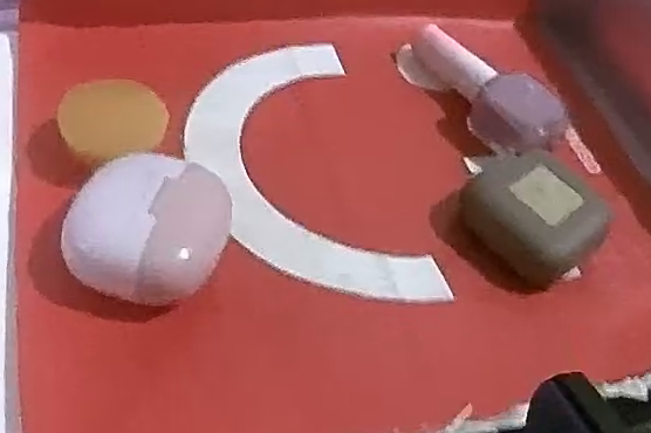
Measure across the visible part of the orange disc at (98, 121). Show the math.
Real size ~ 3.9 cm
Endpoints: (59, 132), (165, 104)
Apparent size = sqrt((165 - 59)**2 + (132 - 104)**2) = 110 px
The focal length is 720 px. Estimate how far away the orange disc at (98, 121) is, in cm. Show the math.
Distance from the camera = focal length * real size / apparent size = 720 * 3.9 / 110 = 25.5 cm
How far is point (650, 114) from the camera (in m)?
0.295
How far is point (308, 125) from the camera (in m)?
0.281
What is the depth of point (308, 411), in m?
0.191
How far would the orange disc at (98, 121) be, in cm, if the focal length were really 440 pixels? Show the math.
Distance from the camera = focal length * real size / apparent size = 440 * 3.9 / 110 = 15.6 cm
